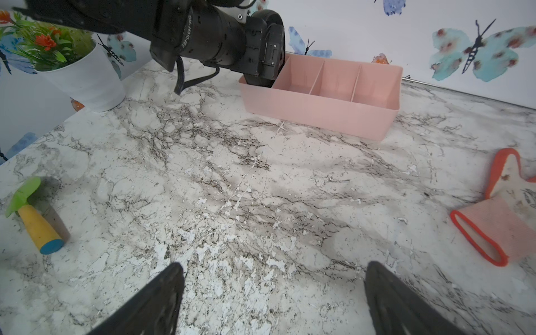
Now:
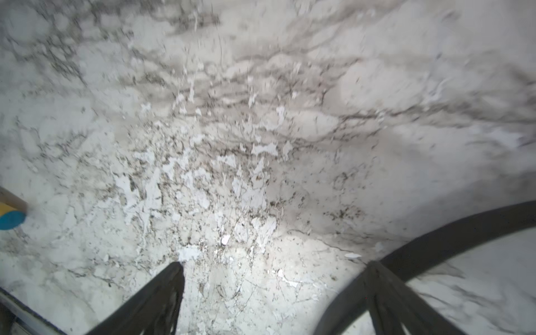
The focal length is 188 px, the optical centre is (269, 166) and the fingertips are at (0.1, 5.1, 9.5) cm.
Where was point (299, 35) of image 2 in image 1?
[315, 196]
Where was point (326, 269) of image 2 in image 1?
out of view
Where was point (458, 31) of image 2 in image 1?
[406, 232]
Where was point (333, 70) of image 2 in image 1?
[331, 226]
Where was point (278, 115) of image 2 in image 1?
[291, 242]
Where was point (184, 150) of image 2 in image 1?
[217, 242]
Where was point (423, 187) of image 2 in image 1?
out of view
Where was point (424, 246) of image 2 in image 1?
out of view
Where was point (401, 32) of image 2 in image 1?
[374, 219]
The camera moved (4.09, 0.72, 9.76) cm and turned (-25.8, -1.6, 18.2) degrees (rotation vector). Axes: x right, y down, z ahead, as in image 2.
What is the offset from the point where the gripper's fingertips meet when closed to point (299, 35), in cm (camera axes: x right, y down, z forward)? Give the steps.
In image 1: (315, 196)
Lens distortion: small, but non-square pixels can throw off triangulation
Depth: about 18.3 cm
Right of the camera: about 2.9 cm
Down from the camera: about -11.9 cm
Offset = (right, down, depth) - fingertips = (2.9, -11.9, 18.3) - (0.1, 5.1, 9.5) = (2.8, -17.0, 8.8) cm
Would the fingertips close on that exact spot? no
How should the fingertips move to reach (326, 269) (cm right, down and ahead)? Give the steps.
In image 1: out of view, so can't triangulate
Depth: about 16.4 cm
Right of the camera: about 5.0 cm
Down from the camera: about 8.4 cm
Offset = (right, down, depth) - fingertips = (5.0, 8.4, 16.4) - (0.1, 5.1, 9.5) = (4.9, 3.3, 6.9) cm
Would the fingertips close on that exact spot? no
